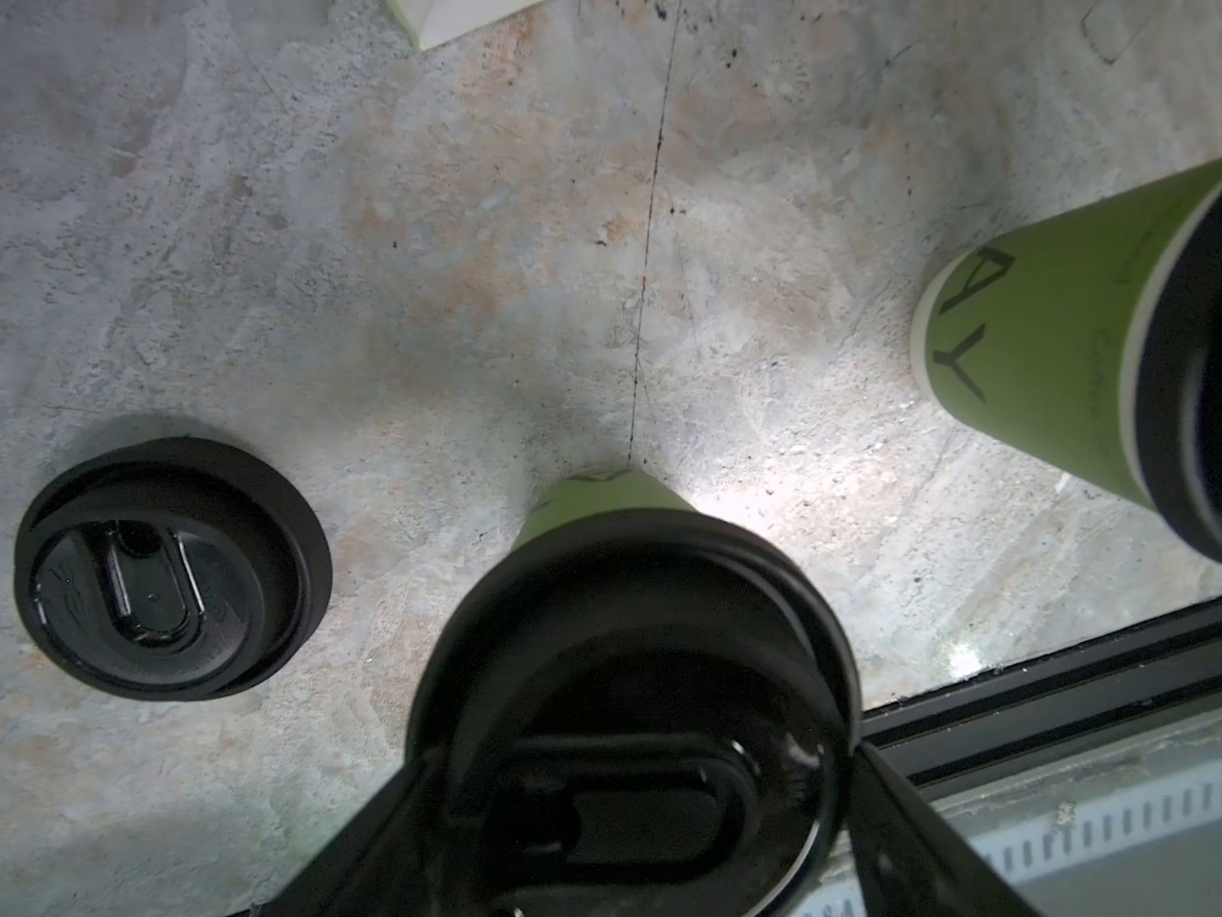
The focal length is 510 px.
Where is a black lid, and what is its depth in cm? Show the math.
Pixel: (170, 542)
Opposite edges: (173, 439), (173, 699)
Apparent span = 699 - 439 = 260 px
Physical span ≈ 8.3 cm
Distance from the camera = focal length * physical span / apparent span = 510 * 8.3 / 260 = 16.3 cm
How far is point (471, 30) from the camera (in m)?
0.160
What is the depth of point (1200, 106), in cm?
18.5
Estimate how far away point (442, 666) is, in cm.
9.1
